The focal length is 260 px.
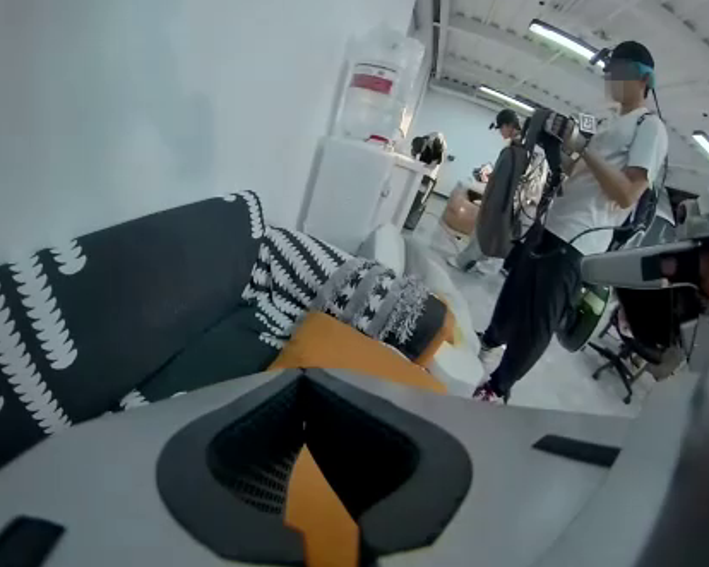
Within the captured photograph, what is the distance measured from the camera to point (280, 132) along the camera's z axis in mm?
680

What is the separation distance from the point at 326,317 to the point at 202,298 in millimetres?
291

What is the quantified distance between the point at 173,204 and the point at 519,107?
7.001 m

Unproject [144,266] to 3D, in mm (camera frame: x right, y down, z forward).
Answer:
(-354, -20, 353)

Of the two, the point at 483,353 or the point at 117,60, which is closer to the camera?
the point at 117,60

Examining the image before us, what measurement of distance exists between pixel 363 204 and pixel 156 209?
77.9 cm

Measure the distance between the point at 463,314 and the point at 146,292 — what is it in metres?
1.411

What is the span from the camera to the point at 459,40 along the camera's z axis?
3.110 meters

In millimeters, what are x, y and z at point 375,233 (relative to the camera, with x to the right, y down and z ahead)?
(94, -208, 1093)

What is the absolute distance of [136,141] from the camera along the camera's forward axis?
29.1cm

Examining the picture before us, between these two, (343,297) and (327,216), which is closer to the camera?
(343,297)

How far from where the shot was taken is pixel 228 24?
0.319 metres

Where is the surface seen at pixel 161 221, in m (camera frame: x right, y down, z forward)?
(-0.353, -0.108, 0.386)

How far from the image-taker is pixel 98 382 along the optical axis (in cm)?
29.1

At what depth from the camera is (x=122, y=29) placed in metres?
0.165

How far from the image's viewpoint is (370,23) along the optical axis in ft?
2.875

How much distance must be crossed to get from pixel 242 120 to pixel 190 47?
0.227 meters

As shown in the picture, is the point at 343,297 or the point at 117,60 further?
the point at 343,297

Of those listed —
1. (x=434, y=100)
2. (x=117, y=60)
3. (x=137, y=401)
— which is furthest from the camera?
(x=434, y=100)

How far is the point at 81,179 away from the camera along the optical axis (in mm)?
231

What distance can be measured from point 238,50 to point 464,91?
21.872 feet

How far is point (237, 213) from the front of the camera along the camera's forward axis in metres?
0.575

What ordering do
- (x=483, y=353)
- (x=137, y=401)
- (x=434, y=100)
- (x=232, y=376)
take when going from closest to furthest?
(x=137, y=401)
(x=232, y=376)
(x=483, y=353)
(x=434, y=100)
